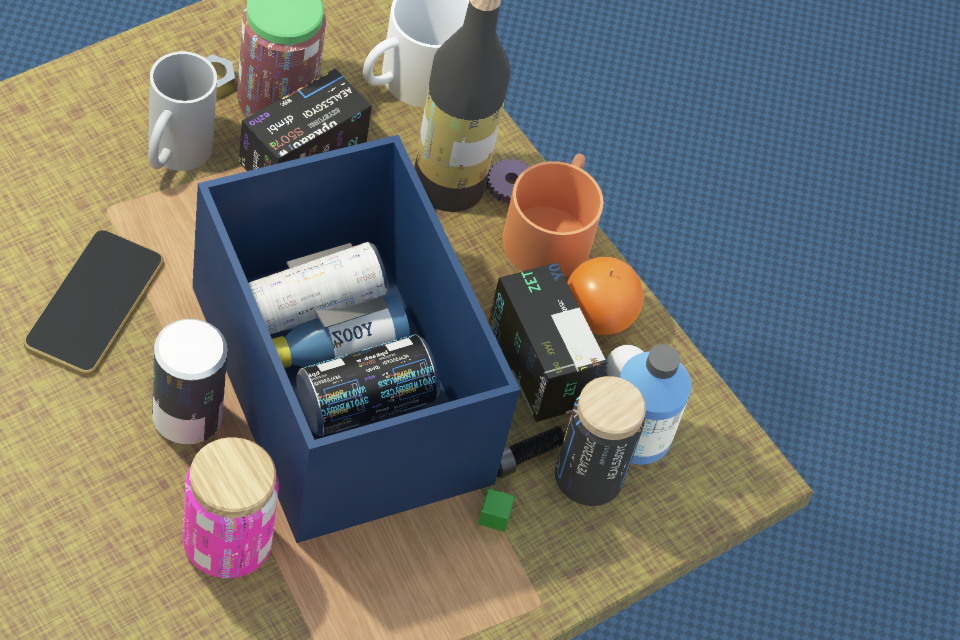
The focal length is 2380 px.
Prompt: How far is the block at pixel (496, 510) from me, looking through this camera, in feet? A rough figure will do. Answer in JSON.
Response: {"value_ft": 7}

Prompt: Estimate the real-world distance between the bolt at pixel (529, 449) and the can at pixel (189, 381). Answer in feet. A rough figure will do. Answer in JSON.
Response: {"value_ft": 1}

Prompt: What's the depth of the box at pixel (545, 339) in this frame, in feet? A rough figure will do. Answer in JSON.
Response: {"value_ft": 7}

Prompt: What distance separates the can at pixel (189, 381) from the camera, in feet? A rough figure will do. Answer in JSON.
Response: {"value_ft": 7}

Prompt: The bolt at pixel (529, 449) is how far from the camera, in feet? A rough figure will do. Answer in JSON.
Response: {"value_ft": 7}

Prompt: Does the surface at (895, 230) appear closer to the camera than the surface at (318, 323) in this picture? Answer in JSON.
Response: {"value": false}

